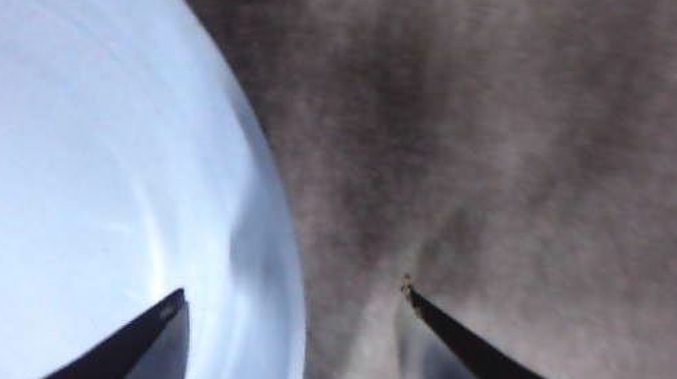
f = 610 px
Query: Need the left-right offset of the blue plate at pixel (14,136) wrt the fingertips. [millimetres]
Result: 70 left
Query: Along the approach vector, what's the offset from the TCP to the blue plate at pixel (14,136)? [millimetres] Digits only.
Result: 41
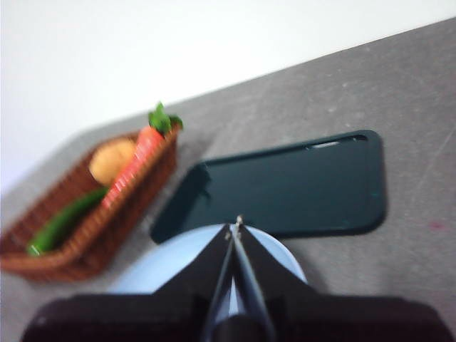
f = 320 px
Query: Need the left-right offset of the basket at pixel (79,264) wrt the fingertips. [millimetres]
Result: 160 left
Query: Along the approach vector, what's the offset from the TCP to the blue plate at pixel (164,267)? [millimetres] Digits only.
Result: 163
